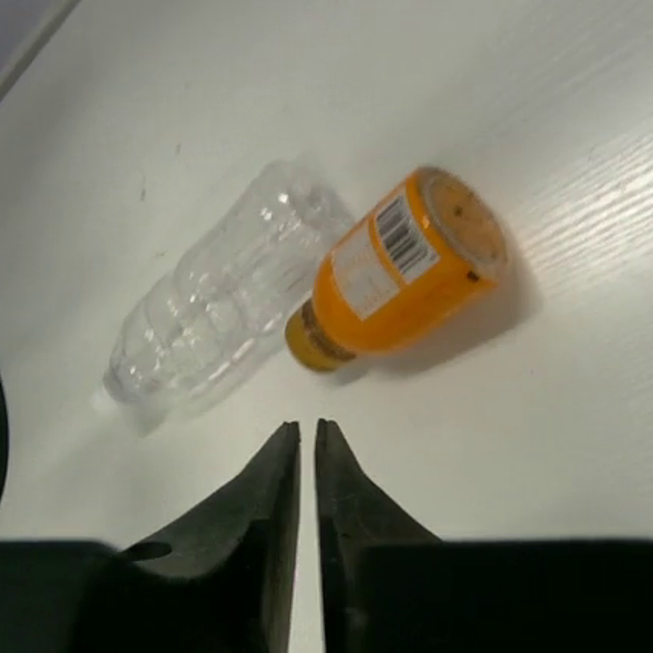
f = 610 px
What's the depth of the small orange bottle at pixel x=426, y=252 in this frame? Use meters. Just the number. 0.251
How long is the small orange bottle at pixel x=426, y=252, as best you can tell? Use meters. Just the number. 0.123
Find the true width of the small orange bottle at pixel x=426, y=252. Use meters. Just the number. 0.058
